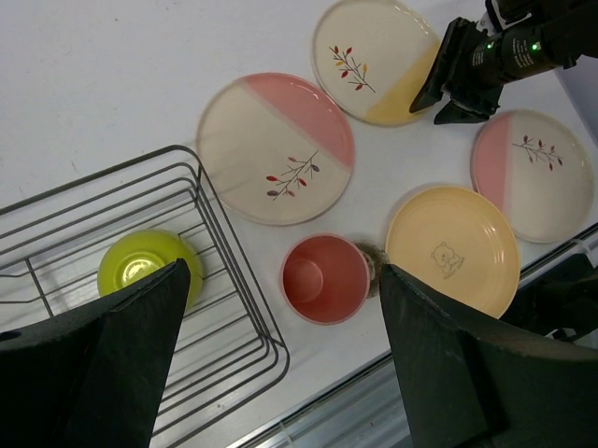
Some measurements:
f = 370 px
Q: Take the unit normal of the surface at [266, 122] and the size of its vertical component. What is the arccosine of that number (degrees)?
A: 0°
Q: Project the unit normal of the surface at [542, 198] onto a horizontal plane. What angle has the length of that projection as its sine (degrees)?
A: 1°
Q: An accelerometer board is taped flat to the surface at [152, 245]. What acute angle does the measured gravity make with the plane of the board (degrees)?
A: 53°
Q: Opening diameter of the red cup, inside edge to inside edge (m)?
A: 0.078 m
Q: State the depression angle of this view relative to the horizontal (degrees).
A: 76°
